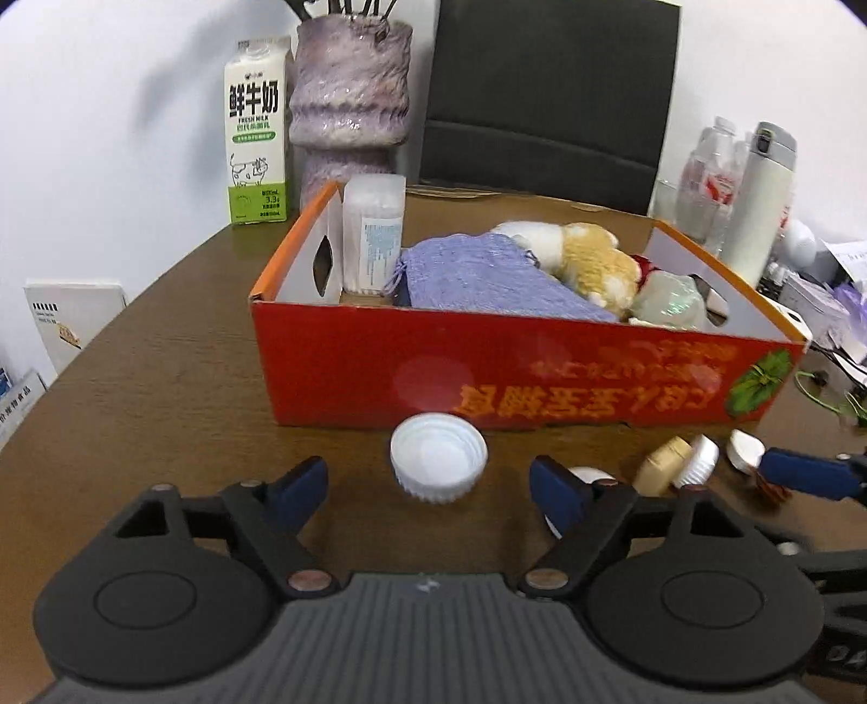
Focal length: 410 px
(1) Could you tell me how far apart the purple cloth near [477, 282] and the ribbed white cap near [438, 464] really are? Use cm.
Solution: 12.2 centimetres.
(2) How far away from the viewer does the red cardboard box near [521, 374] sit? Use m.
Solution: 0.177 metres.
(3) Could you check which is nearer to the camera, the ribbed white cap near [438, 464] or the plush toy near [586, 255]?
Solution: The ribbed white cap.
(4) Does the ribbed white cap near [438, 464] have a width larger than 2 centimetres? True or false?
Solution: True.
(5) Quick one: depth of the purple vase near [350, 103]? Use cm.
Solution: 33.7 centimetres.
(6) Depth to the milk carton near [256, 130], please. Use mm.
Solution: 376 millimetres.
